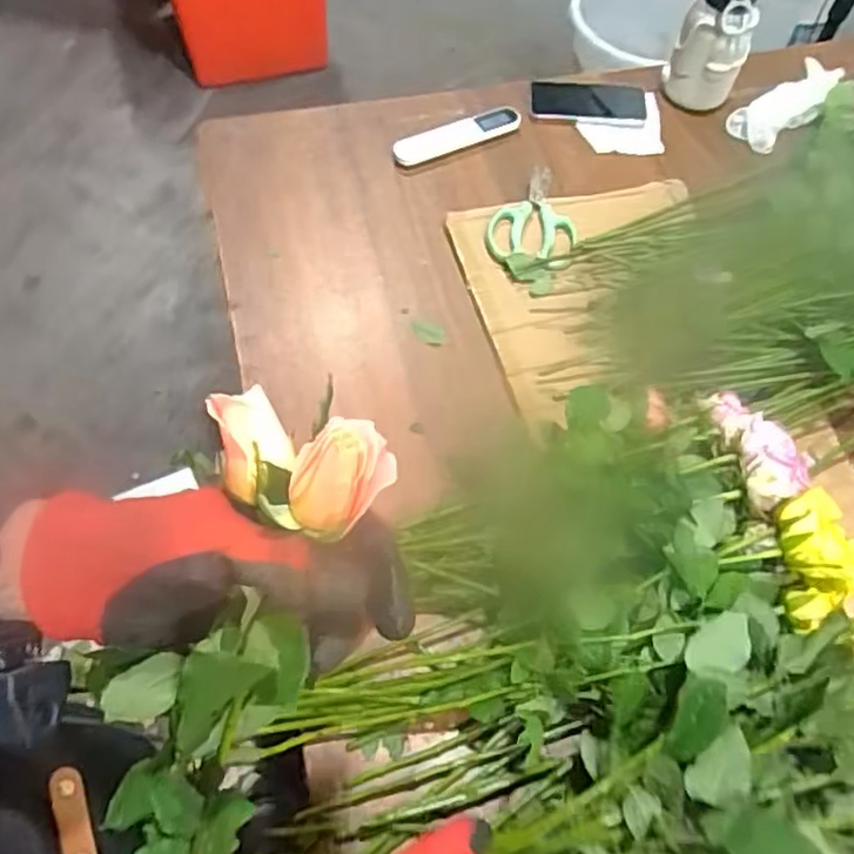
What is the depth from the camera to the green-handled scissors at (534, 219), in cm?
84.1
